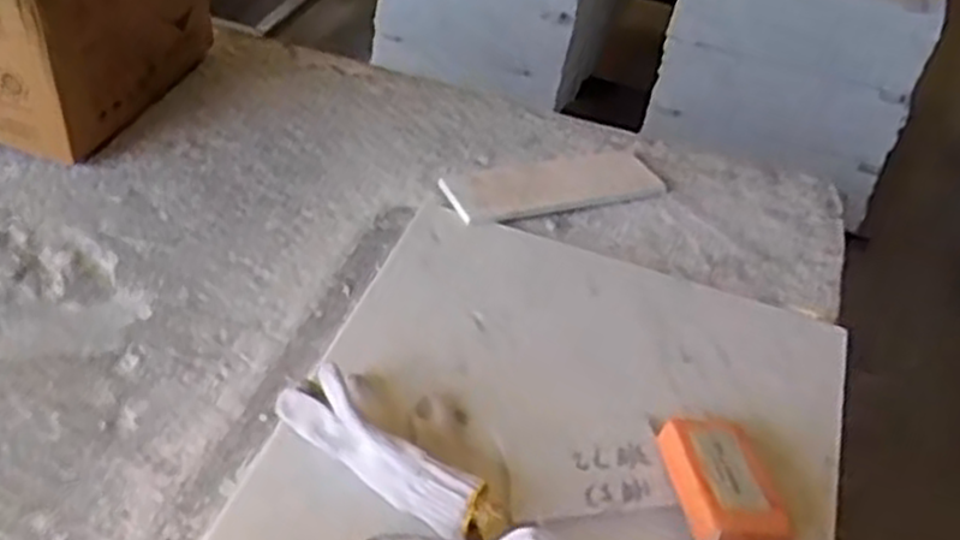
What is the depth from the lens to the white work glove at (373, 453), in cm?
66.8
